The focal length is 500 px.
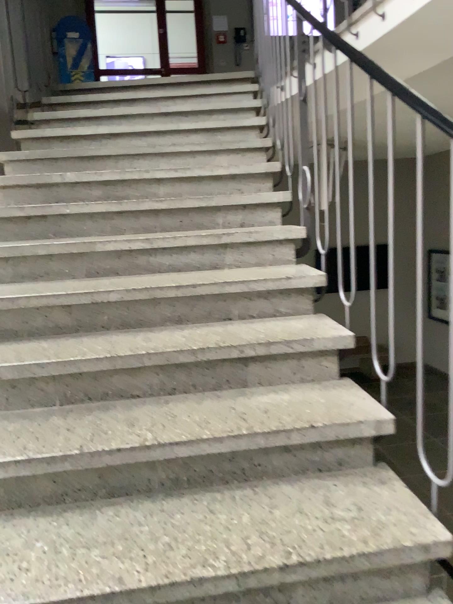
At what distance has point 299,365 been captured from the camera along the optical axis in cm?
164

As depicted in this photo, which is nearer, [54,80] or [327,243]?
[327,243]

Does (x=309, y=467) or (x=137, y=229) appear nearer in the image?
(x=309, y=467)

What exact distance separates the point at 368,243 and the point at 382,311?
22 cm

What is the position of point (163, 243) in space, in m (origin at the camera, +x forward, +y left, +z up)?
(2.17, 0.27, 0.23)

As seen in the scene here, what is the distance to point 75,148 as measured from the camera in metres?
3.03

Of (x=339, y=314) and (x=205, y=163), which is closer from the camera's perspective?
(x=339, y=314)

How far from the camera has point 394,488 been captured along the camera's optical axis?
4.30ft

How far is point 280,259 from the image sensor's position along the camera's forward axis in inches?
84.6

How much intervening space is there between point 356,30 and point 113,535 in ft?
8.93

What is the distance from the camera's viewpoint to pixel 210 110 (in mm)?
3416

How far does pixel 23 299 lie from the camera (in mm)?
1811

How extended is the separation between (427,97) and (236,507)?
3024mm

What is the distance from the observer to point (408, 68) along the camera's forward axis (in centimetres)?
295

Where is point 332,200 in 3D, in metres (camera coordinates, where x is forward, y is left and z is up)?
(1.84, -0.40, 0.35)

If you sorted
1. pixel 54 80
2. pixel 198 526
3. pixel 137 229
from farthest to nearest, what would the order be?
pixel 54 80
pixel 137 229
pixel 198 526

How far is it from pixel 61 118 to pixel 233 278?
224cm

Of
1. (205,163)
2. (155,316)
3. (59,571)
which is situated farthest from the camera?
(205,163)

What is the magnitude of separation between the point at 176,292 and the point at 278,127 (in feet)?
4.60

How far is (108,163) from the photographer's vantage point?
288cm

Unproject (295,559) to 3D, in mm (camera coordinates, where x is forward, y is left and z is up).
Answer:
(1063, -148, -562)

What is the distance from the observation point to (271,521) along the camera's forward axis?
46.9 inches

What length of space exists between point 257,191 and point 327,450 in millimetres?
1472
